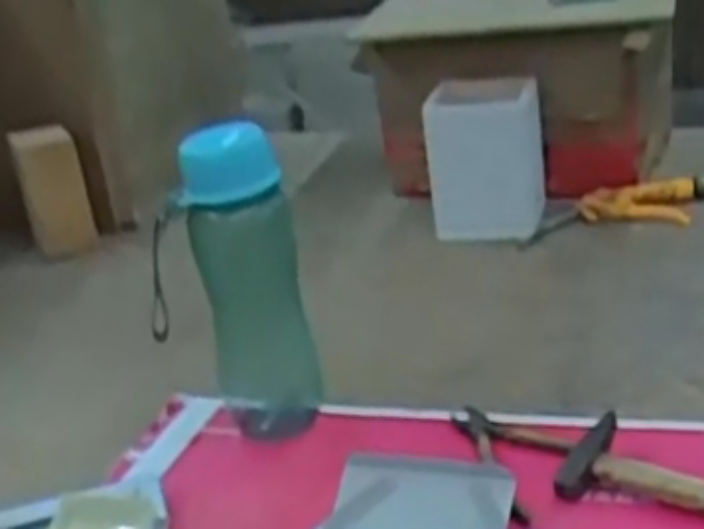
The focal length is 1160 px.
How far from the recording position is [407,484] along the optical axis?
2.594 ft

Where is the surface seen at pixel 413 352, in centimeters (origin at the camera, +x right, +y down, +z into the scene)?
(6.0, 8.6, 112.9)

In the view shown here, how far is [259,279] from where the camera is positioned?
2.962ft

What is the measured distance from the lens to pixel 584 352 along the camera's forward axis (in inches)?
38.74

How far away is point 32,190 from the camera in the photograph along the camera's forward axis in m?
1.34

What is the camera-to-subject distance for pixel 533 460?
2.731 feet

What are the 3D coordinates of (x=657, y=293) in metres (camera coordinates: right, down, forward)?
(0.275, 0.025, 1.025)

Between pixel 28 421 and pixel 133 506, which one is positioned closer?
pixel 133 506

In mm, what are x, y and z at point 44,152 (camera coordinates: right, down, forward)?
(-330, -119, 1319)

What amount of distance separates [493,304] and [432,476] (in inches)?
12.91

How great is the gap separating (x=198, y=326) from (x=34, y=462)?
0.595ft

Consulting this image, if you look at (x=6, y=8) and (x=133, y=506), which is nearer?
(x=133, y=506)

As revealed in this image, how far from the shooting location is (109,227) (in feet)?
4.58

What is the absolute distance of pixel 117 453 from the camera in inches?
38.01

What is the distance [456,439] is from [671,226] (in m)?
0.45

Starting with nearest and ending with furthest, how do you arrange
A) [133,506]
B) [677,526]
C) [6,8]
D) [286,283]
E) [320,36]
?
[677,526]
[133,506]
[286,283]
[6,8]
[320,36]

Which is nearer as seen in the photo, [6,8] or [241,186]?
[241,186]

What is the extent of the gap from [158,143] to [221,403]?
0.53 metres

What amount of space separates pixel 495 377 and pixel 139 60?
58.8 cm

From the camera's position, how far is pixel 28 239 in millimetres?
1423

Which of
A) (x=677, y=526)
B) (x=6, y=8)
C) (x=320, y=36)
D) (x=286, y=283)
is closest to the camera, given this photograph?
(x=677, y=526)

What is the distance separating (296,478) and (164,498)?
0.319ft

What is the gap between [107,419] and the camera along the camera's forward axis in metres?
1.00
